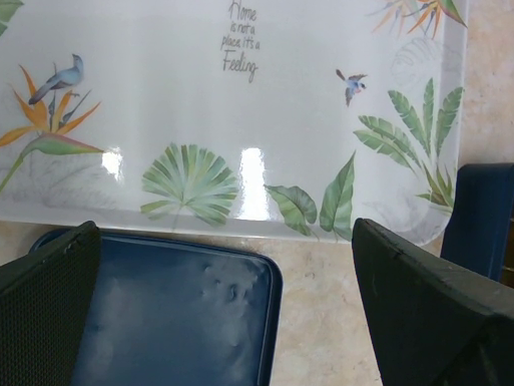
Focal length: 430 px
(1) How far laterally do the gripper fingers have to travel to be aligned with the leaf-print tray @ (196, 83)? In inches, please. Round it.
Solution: Around 1 inch left.
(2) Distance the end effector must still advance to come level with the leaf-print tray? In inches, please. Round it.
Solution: Estimated 7 inches.
